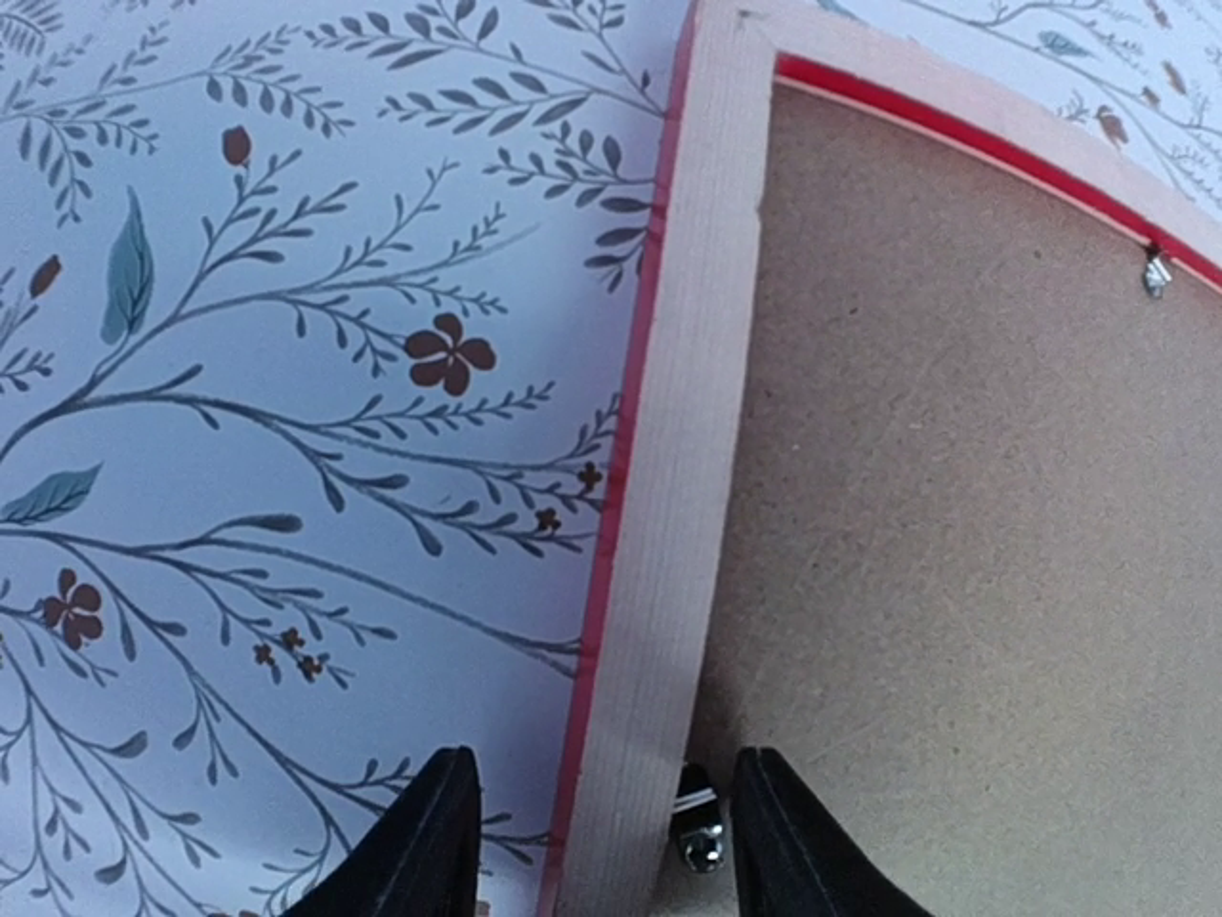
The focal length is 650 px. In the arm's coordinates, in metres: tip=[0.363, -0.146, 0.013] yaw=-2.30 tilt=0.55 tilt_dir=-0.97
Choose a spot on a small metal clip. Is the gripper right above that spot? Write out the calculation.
Small metal clip: at (697, 830)
Where the gripper would land: (607, 778)
Gap right in the image ≈ 0.016 m
Gap up in the image ≈ -0.014 m
Image right, in the arm's axes = (cos(yaw), sin(yaw)) = (cos(-2.30), sin(-2.30)) = (-0.666, -0.746)
Image up, in the arm's axes = (-sin(yaw), cos(yaw)) = (0.746, -0.666)
Move = gap right · image right + gap up · image up = 0.016 · (-0.666, -0.746) + (-0.014) · (0.746, -0.666) = (-0.021, -0.003) m
Target = tip + move = (0.363, -0.146) + (-0.021, -0.003) = (0.342, -0.149) m
Length of the move = √((-0.021)² + (-0.003)²) = 0.021 m
Lined up (within 0.02 m)? 0.021 ≥ 0.02, so no
